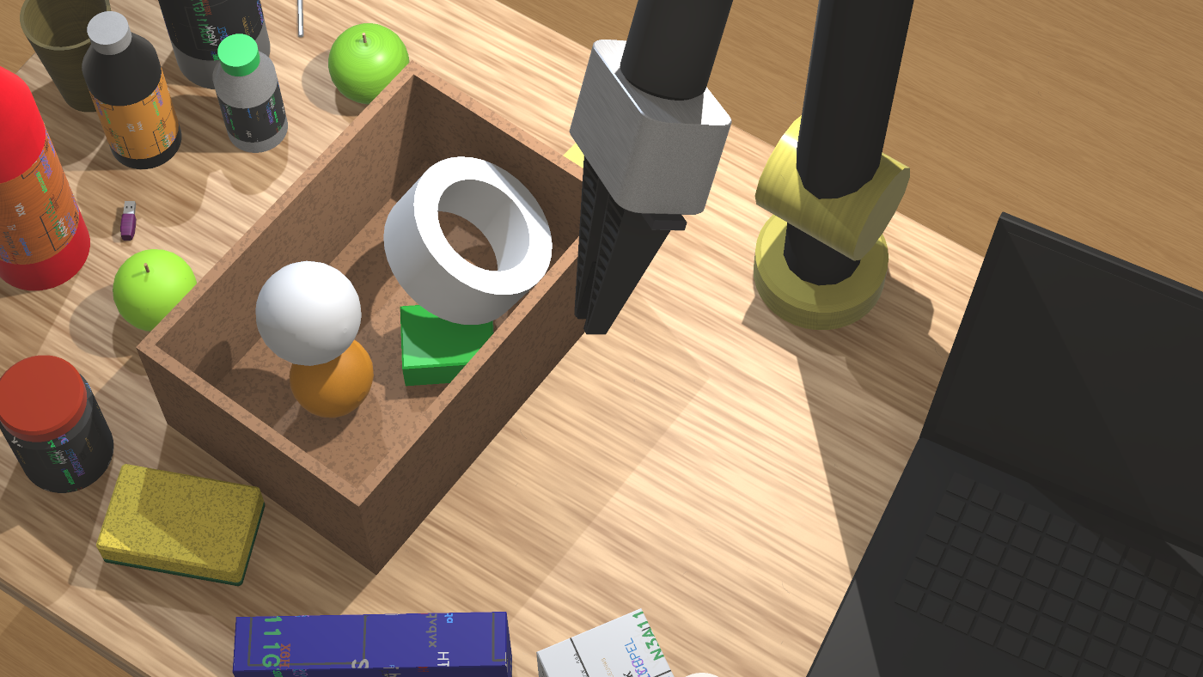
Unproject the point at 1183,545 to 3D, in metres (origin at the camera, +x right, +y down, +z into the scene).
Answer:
(0.410, 0.146, 1.563)

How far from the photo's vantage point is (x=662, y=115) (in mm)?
1135

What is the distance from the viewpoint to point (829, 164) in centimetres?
150.3

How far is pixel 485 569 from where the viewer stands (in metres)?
1.575

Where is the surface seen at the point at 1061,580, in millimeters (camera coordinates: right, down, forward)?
(322, 169, 1554)

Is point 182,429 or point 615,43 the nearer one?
point 615,43

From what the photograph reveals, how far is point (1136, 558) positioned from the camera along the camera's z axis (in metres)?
1.561

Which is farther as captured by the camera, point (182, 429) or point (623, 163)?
point (182, 429)

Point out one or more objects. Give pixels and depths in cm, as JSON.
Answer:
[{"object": "block", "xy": [436, 345], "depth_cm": 162.3}, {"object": "box", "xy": [374, 645], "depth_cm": 145.5}]

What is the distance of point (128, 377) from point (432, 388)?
227 mm

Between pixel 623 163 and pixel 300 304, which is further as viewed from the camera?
pixel 300 304

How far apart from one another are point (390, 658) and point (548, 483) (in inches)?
8.36

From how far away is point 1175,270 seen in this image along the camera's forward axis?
2.648m

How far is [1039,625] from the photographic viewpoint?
1538 mm

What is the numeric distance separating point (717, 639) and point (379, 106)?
1.495 feet

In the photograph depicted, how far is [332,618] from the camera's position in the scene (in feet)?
4.803

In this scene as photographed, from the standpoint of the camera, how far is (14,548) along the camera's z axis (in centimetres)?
158.5

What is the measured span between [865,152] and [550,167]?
241 mm
